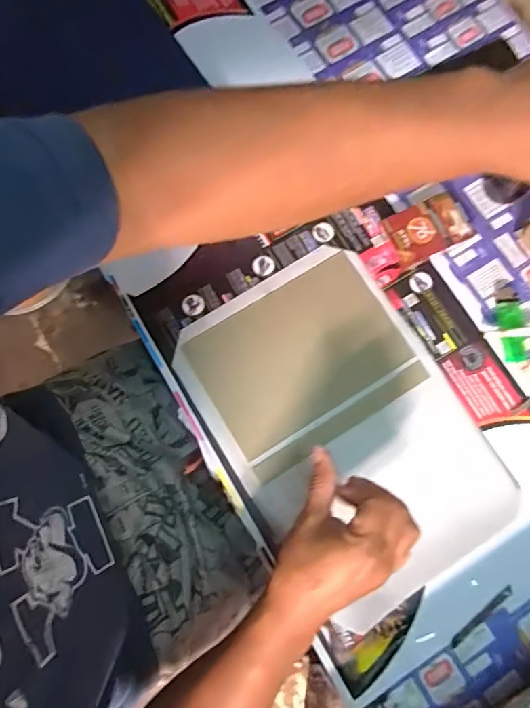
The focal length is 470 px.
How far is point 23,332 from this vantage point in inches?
51.91

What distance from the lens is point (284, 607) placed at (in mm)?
343

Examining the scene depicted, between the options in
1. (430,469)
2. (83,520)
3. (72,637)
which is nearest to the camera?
(72,637)

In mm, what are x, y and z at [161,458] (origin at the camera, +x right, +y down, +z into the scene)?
(-113, 115, 526)

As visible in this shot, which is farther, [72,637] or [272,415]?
[272,415]

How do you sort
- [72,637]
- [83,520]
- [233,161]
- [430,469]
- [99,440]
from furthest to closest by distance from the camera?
[99,440] > [430,469] > [83,520] > [72,637] > [233,161]

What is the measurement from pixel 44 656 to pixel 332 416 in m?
0.306

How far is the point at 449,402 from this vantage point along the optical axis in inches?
19.02

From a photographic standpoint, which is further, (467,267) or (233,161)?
(467,267)

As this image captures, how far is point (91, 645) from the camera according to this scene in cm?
36.2

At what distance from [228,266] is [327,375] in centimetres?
16.5

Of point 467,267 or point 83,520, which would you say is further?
point 467,267

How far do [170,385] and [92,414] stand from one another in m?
0.095

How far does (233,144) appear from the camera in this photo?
25.8 centimetres

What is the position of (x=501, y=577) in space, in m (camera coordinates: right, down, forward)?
(0.233, 0.220, 0.448)

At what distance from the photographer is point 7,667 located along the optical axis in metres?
0.284

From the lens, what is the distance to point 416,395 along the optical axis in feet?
1.586

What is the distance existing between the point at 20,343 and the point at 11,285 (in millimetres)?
1169

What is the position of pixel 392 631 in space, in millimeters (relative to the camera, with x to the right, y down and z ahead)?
(123, 266, 444)

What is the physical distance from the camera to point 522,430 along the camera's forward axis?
477 mm

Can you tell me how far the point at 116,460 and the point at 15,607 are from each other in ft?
0.671

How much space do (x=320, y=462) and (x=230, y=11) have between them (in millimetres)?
575

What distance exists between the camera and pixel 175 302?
531mm
